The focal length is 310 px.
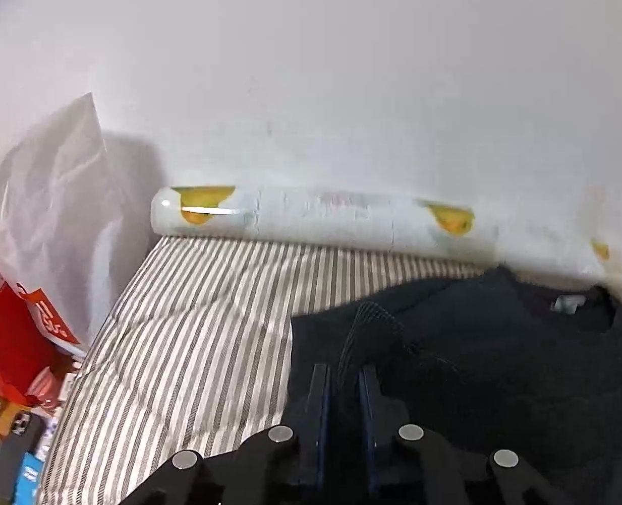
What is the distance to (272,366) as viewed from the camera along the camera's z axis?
192 mm

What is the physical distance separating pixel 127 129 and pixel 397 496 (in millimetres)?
396

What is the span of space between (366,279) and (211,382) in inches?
6.09

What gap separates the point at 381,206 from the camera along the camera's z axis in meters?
0.297

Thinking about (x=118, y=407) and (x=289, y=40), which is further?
(x=289, y=40)

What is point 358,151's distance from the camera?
0.305 meters

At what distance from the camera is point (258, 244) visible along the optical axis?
0.980 feet

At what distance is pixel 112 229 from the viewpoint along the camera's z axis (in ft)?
0.954

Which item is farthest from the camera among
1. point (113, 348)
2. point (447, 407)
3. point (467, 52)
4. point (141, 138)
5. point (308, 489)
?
point (141, 138)

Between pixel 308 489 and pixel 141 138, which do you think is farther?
pixel 141 138

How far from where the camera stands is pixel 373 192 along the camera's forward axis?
1.071ft

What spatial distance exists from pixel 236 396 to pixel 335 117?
0.849 feet

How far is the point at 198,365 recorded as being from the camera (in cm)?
18.9

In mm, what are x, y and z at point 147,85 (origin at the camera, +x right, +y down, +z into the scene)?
(-182, -187, 269)

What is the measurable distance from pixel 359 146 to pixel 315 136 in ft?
0.148

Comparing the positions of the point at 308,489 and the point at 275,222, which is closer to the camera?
the point at 308,489

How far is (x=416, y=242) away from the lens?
286 mm

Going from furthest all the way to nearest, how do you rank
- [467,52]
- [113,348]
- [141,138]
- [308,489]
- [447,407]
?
[141,138] → [467,52] → [113,348] → [447,407] → [308,489]

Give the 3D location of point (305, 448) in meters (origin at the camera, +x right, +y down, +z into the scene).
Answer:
(-0.003, 0.052, 0.070)

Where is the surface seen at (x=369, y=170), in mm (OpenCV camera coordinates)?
(59, -88, 314)

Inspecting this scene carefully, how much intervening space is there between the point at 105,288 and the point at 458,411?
0.353 meters

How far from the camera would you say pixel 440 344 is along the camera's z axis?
17.8 centimetres

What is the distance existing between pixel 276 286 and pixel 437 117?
8.97 inches
